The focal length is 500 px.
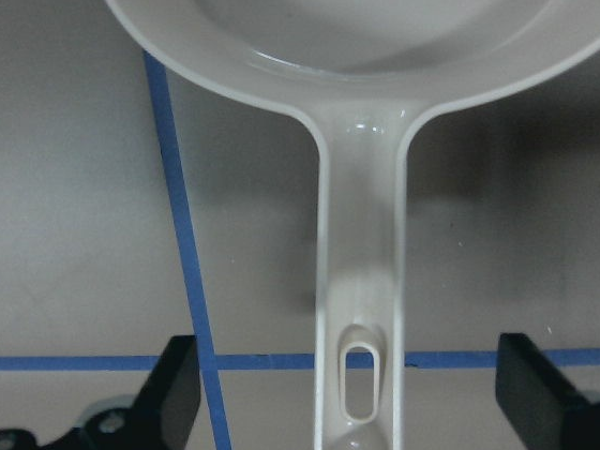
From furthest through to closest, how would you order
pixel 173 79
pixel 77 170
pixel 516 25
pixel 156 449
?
pixel 77 170 > pixel 173 79 > pixel 516 25 > pixel 156 449

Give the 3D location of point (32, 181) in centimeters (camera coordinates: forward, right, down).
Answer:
(26.6, -14.1, -2.3)

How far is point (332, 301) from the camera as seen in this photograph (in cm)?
19.8

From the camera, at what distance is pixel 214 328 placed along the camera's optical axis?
10.84 inches

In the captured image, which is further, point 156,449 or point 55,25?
point 55,25

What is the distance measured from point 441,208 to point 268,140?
0.09 meters

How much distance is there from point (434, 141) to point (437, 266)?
0.202ft

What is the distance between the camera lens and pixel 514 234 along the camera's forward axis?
0.775 feet

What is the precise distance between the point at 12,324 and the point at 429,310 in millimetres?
237

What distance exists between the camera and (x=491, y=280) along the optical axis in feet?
0.80

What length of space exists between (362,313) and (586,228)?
11.8 centimetres

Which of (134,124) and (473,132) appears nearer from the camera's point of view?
(473,132)

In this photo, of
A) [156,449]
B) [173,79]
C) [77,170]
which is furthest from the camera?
[77,170]

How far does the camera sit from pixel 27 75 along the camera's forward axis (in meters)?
0.25

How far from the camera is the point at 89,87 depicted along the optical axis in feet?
0.81

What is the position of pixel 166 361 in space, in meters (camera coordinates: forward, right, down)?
(0.127, -0.033, 0.034)

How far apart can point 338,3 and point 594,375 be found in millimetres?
220

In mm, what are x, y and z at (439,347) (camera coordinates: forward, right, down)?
(259, 72, 64)

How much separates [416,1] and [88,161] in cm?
17.6

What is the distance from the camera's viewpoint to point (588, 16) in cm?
18.8

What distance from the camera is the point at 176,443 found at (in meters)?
0.12

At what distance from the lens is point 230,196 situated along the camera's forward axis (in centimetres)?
25.2

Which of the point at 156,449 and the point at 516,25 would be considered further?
the point at 516,25
